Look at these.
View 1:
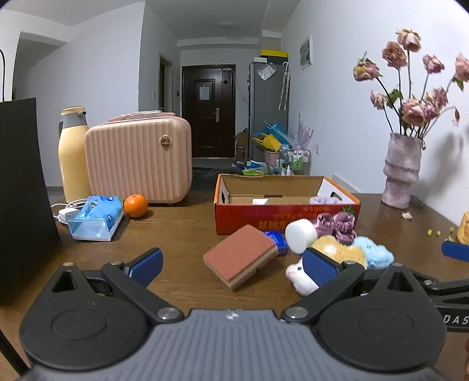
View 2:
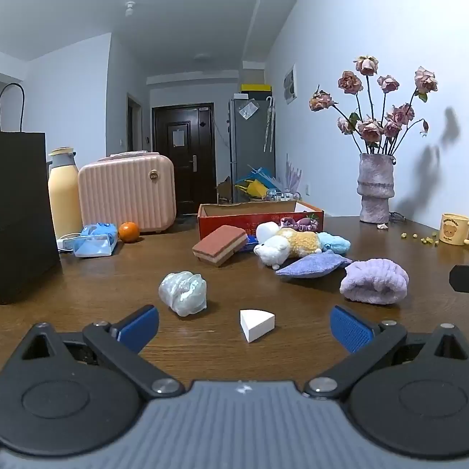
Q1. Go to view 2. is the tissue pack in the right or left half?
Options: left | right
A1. left

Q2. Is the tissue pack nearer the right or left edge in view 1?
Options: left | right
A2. left

